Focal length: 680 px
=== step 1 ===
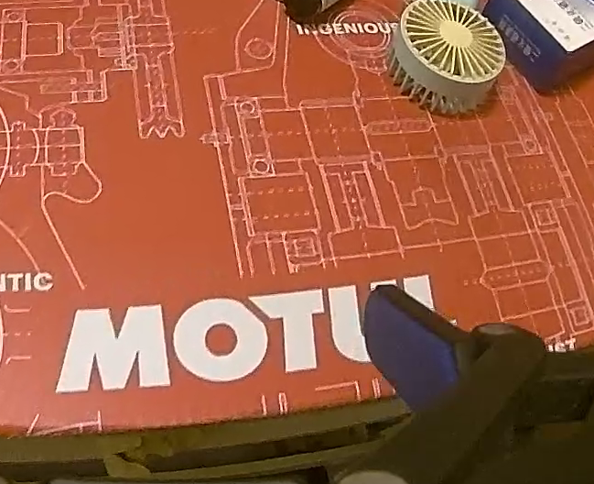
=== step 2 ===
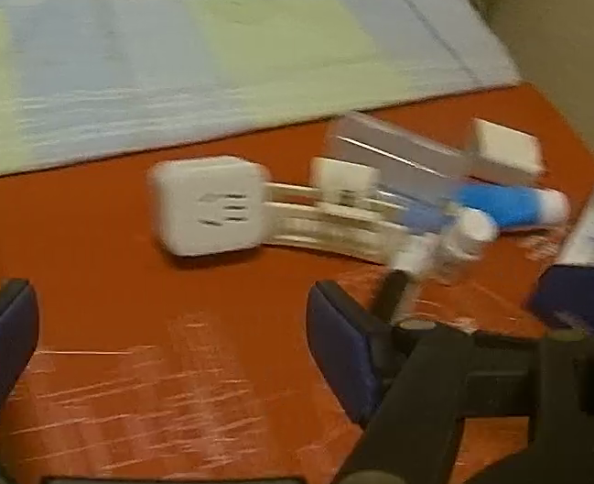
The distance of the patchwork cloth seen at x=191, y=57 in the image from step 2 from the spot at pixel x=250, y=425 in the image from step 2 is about eleven inches.
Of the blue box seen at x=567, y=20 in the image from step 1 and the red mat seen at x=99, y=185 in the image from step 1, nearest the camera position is the red mat.
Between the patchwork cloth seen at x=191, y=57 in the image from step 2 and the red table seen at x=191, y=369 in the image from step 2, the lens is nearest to the red table.
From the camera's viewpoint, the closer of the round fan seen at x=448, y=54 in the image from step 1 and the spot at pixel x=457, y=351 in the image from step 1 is the spot at pixel x=457, y=351 in the image from step 1.
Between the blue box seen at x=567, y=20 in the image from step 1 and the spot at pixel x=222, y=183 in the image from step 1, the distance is nine inches.
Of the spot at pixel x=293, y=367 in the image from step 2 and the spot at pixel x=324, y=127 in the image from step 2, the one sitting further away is the spot at pixel x=324, y=127 in the image from step 2.
